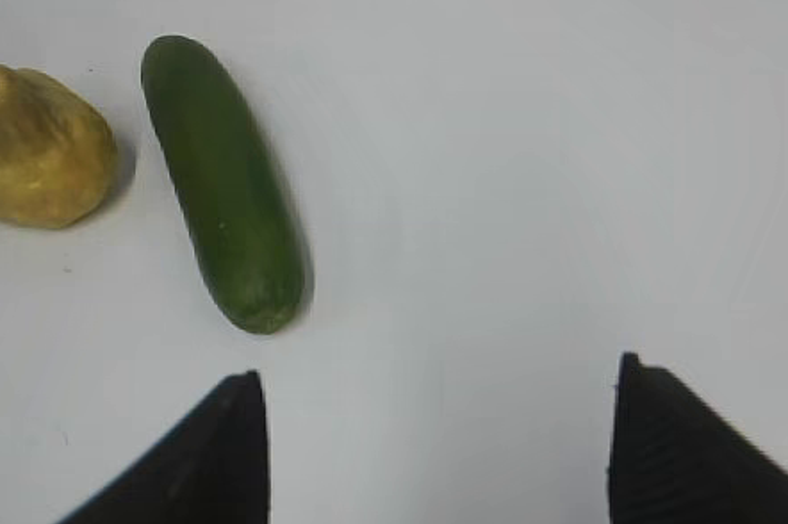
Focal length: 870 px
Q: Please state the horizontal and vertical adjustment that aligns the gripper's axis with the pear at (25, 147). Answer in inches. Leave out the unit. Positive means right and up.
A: (-6.4, -1.5)
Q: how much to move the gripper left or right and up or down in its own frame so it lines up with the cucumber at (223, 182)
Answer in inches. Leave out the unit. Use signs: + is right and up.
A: (-3.4, -2.2)
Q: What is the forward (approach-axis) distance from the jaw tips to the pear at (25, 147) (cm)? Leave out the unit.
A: 24.5
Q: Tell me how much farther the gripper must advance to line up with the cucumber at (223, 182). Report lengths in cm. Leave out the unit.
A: 24.8
